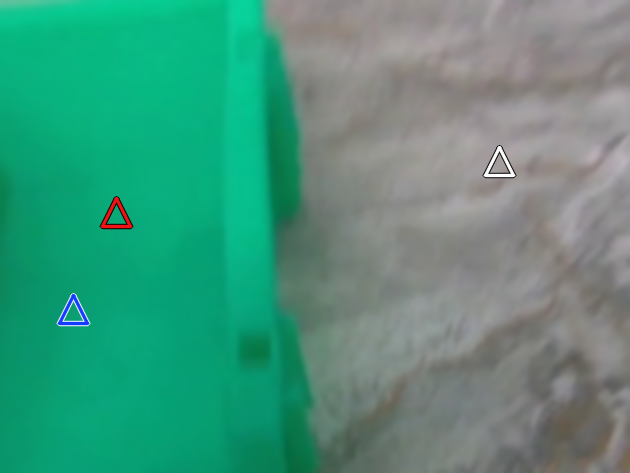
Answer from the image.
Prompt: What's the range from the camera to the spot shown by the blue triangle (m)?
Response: about 0.256 m

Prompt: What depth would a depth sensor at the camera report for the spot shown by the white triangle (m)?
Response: about 0.270 m

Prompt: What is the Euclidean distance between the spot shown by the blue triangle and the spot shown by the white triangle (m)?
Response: about 0.153 m

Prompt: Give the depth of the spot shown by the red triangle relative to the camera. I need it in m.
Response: about 0.275 m

